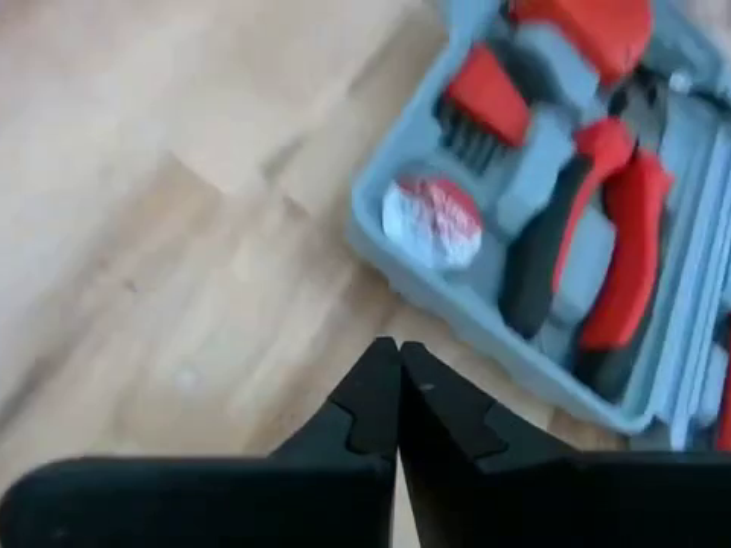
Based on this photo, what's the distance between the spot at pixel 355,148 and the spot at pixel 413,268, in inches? 2.1
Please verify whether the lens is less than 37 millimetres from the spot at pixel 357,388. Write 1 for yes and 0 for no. 0
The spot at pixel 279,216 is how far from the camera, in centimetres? 15.3
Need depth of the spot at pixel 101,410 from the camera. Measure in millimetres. 120
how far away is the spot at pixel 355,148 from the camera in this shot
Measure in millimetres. 171
